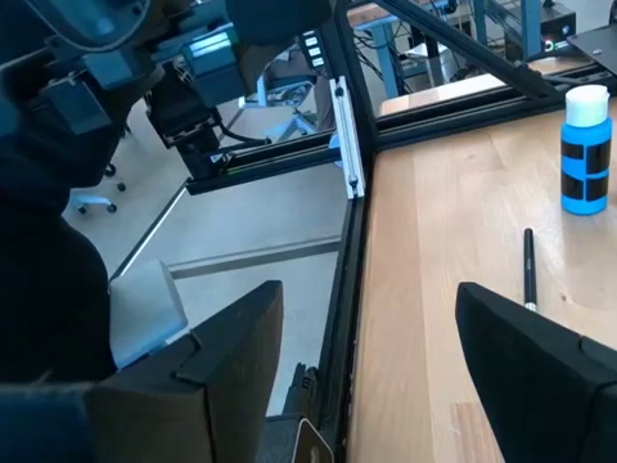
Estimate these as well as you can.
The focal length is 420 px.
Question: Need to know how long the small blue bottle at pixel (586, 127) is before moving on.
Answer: About 101 millimetres.

